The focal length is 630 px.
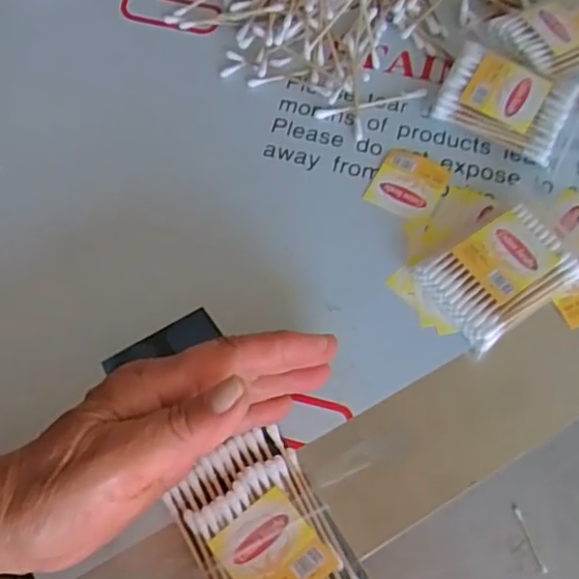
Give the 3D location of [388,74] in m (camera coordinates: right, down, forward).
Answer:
(0.064, -0.139, 0.405)

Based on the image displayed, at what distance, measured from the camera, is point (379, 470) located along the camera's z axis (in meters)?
0.295

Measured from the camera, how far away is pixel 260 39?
39.8 cm

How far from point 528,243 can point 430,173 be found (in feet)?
0.240

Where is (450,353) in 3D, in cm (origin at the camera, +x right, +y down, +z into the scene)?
(8.4, 3.4, 32.6)

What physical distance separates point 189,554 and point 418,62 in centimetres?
32.4

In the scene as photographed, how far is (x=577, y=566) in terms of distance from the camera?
70.7 cm

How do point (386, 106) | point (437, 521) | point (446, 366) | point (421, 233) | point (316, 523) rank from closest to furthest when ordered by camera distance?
point (316, 523), point (446, 366), point (421, 233), point (386, 106), point (437, 521)

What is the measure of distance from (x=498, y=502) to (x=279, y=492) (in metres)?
0.540

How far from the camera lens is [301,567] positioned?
0.875ft

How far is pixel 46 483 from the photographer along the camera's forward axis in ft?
0.715

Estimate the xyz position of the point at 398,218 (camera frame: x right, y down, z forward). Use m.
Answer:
(0.063, -0.041, 0.360)

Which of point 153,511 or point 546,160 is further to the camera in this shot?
point 546,160

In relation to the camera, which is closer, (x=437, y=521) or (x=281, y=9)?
(x=281, y=9)

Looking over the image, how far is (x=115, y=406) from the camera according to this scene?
23.3cm

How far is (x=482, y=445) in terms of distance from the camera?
0.988ft

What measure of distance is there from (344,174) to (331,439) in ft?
0.523

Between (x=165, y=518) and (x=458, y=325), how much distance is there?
173mm

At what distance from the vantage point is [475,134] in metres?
0.380

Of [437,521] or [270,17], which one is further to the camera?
[437,521]

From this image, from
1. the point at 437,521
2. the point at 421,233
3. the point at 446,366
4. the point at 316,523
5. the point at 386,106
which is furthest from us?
the point at 437,521

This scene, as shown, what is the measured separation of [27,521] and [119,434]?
0.137ft

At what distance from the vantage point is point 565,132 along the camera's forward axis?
1.255 feet
